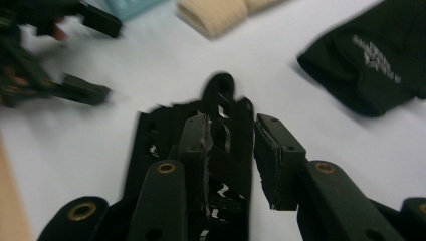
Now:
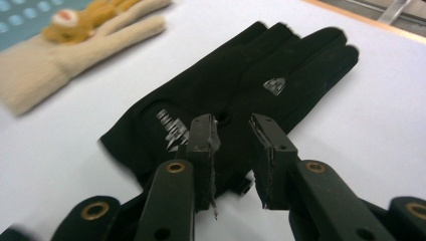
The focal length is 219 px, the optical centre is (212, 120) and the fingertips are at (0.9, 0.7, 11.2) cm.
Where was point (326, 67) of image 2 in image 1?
out of view
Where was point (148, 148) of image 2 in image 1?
[346, 62]
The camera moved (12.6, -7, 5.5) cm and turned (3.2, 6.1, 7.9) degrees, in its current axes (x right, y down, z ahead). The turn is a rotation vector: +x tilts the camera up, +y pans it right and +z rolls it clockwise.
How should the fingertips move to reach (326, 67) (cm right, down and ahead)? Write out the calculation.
Same point in image 1: out of view, so can't triangulate
Depth by eye ≈ 16.7 cm
Right of the camera = (x − centre x) × depth / focal length = (326 − 212) × 16.7 / 219 = 8.7 cm
Down from the camera = (y − centre y) × depth / focal length = (67 − 120) × 16.7 / 219 = -4.0 cm
Offset = (right, down, depth) − fingertips = (8.7, -4.0, 16.7) − (0.9, 0.7, 11.2) = (7.8, -4.7, 5.5) cm
Would the fingertips close on that exact spot? no
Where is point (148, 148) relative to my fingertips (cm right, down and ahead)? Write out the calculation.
Same point in image 1: (346, 62)
Lens distortion: small
Without the rotation = (346, 62) rotated by (-3.2, -6.1, -7.9) degrees = (307, 63)
Shift in x = 307 − 148 = 159 px
Pixels from centre = 307 − 212 = 95 px
Depth = (focal length × move right − pixels from centre × move ahead) / shift = (219 × 12.6 − 95 × 5.5) / 159 = (2759.4 − 522.5) / 159 = 2236.9 / 159 = 14.1 cm
Right of the camera = (x − centre x) × depth / focal length = (148 − 212) × 14.1 / 219 = -4.1 cm
Down from the camera = (y − centre y) × depth / focal length = (148 − 120) × 14.1 / 219 = 1.8 cm
Offset = (right, down, depth) − fingertips = (-4.1, 1.8, 14.1) − (0.9, 0.7, 11.2) = (-5.0, 1.1, 2.9) cm
Would the fingertips close on that exact spot? no
